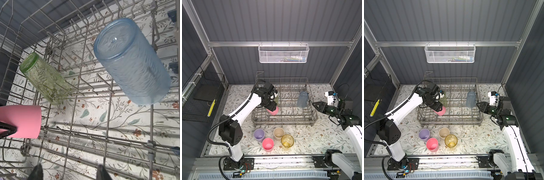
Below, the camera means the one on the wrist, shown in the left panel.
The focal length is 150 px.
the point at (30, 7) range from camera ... 60.6 cm
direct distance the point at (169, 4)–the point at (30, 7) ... 51.4 cm
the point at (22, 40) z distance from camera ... 83.5 cm
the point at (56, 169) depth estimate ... 42.1 cm
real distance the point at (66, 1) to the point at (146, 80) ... 48.6 cm
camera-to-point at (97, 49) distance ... 22.6 cm
